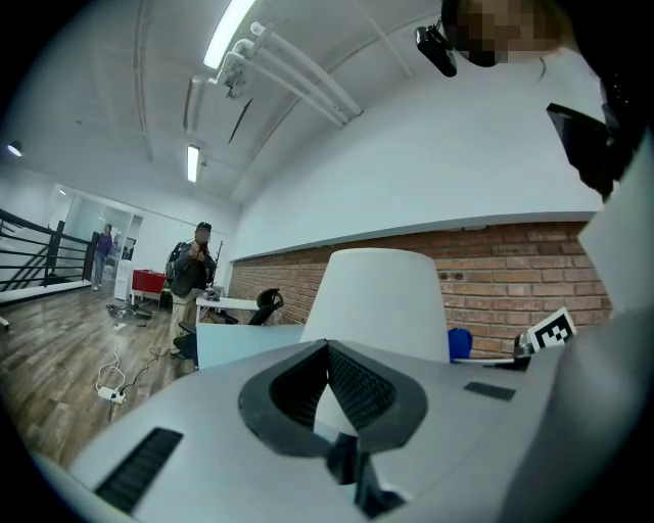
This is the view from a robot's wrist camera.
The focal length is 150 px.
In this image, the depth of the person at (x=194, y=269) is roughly 139.2 cm.
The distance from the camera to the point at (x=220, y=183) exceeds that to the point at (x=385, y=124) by 220.6 cm.
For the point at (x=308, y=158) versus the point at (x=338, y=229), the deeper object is the point at (x=308, y=158).
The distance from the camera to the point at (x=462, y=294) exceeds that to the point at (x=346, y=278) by 41.1 cm.
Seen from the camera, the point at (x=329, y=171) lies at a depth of 129.7 cm.
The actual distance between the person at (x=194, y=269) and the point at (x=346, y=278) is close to 191.1 cm.
